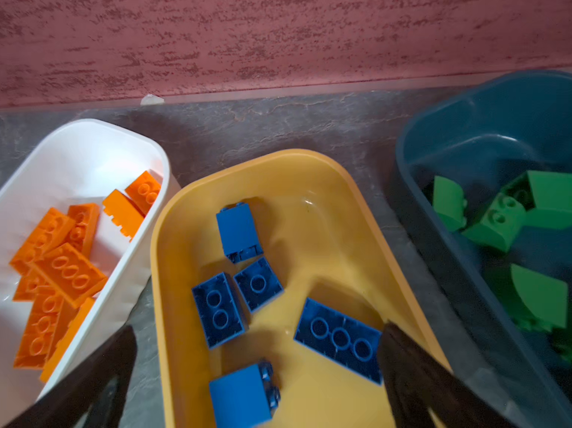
Question: Should the gripper move to the right or to the left in order to line up with the green studded plastic brick at (550, 212)? Format: JSON
Answer: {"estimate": "right"}

Question: On which side of the gripper does the green lego at (500, 219) appear in the picture, right or left? Format: JSON
Answer: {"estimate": "right"}

Question: fingertips short of the green lego at (500, 219) after moving the gripper 20 cm forward? Format: JSON
Answer: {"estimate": false}

